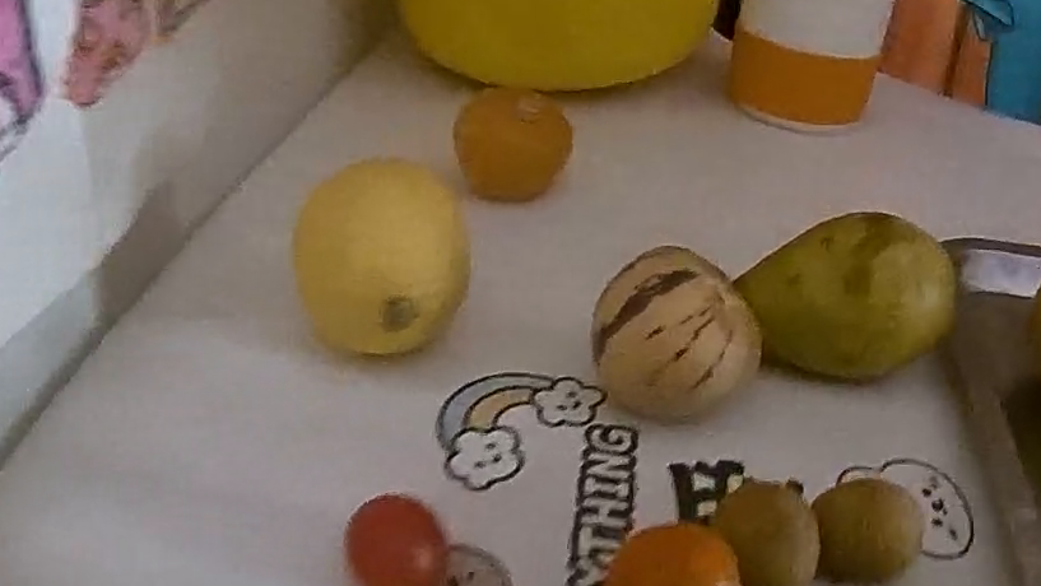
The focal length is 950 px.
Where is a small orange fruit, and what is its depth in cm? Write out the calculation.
Location: (516, 142)
Endpoints: (454, 140), (570, 152)
Span in the image = sqrt((570 - 454)^2 + (152 - 140)^2) = 117 px
Actual span ≈ 4.6 cm
Depth = focal length * actual span / span in the image = 950 * 4.6 / 117 = 37.4 cm
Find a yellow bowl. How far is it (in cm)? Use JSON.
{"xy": [509, 9], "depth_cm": 40.1}
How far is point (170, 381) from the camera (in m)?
0.25
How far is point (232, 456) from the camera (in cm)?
23.5
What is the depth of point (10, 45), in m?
0.18
